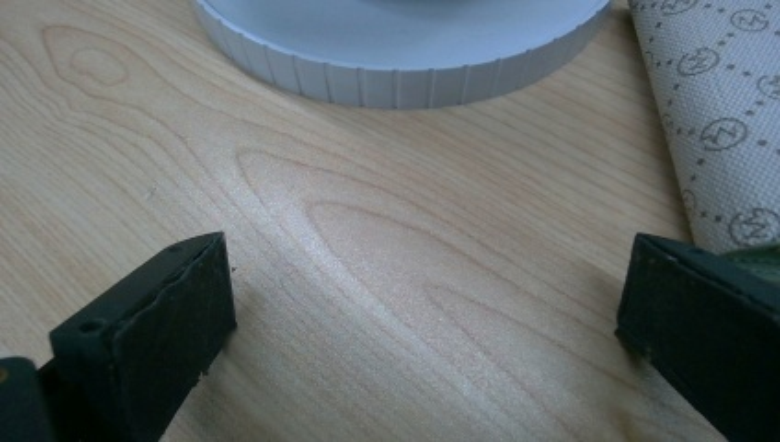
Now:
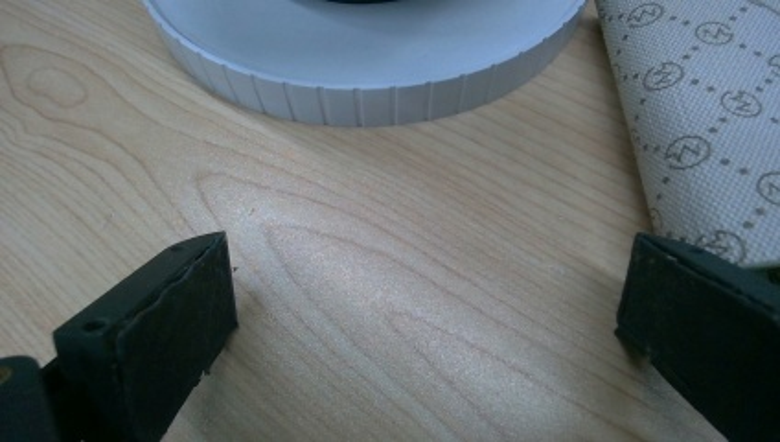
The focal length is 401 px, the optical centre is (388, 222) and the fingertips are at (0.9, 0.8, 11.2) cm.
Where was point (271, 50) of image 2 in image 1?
[311, 32]
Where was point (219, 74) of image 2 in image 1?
[260, 54]
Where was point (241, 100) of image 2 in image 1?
[279, 81]
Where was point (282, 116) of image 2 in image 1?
[319, 98]
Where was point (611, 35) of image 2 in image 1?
[644, 24]
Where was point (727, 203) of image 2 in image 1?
[764, 182]
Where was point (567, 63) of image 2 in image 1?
[597, 52]
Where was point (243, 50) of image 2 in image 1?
[284, 31]
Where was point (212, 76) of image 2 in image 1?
[251, 56]
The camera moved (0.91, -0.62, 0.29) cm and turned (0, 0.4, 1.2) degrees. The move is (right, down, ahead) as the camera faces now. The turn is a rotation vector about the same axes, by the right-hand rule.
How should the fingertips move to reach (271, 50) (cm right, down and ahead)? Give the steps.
Match in image 1: (311, 32)
Lens distortion: small
Without the rotation = (311, 32) rotated by (0, -0.4, -1.2) degrees = (304, 33)
Parallax in x = 304 − 271 = 33 px
Pixels from centre = 304 − 388 = -84 px
Depth = (focal length × move right − pixels from centre × move ahead) ÷ parallax = (401 × 0.91 − (-84) × 0.29) ÷ 33 = (364.91 − (-24.36)) ÷ 33 = 389.27 ÷ 33 = 11.8 cm
Right of the camera = (x − centre x) × depth ÷ focal length = (271 − 388) × 11.8 ÷ 401 = -3.4 cm
Down from the camera = (y − centre y) × depth ÷ focal length = (50 − 222) × 11.8 ÷ 401 = -5.1 cm
From the fingertips = (right, down, depth) − fingertips = (-3.4, -5.1, 11.8) − (0.9, 0.8, 11.2) = (-4.3, -5.9, 0.6) cm
If I closed now, would that point be between the fingertips? no
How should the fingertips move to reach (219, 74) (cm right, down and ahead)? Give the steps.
Match in image 1: (260, 54)
Lens distortion: small
Without the rotation = (260, 54) rotated by (0, -0.4, -1.2) degrees = (253, 56)
Parallax in x = 253 − 219 = 34 px
Pixels from centre = 253 − 388 = -135 px
Depth = (focal length × move right − pixels from centre × move ahead) ÷ parallax = (401 × 0.91 − (-135) × 0.29) ÷ 34 = (364.91 − (-39.15)) ÷ 34 = 404.06 ÷ 34 = 11.9 cm
Right of the camera = (x − centre x) × depth ÷ focal length = (219 − 388) × 11.9 ÷ 401 = -5.0 cm
Down from the camera = (y − centre y) × depth ÷ focal length = (74 − 222) × 11.9 ÷ 401 = -4.4 cm
From the fingertips = (right, down, depth) − fingertips = (-5.0, -4.4, 11.9) − (0.9, 0.8, 11.2) = (-5.9, -5.2, 0.7) cm
If I closed now, would that point be between the fingertips? no
